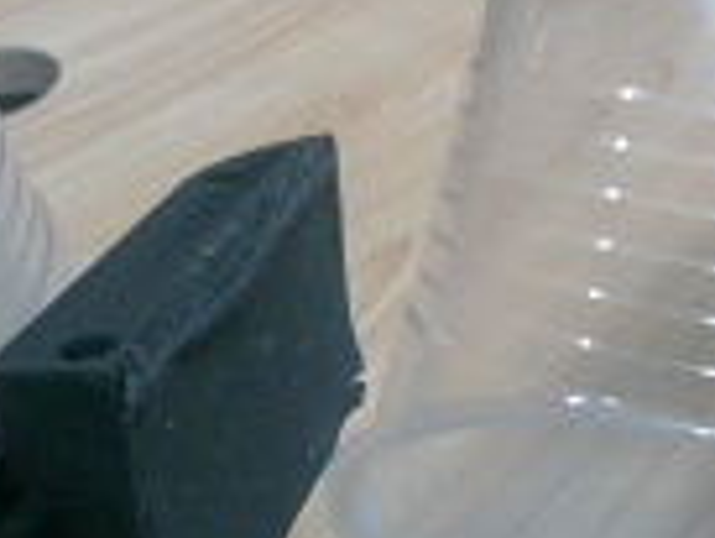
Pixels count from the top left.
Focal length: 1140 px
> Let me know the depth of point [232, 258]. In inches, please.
The depth is 3.4 inches.
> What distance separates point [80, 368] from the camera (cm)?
Close to 7.1 centimeters.
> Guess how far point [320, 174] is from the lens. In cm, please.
9.8 centimeters from the camera.
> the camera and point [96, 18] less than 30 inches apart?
yes
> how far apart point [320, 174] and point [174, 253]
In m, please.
About 0.018 meters.
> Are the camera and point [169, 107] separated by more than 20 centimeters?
yes
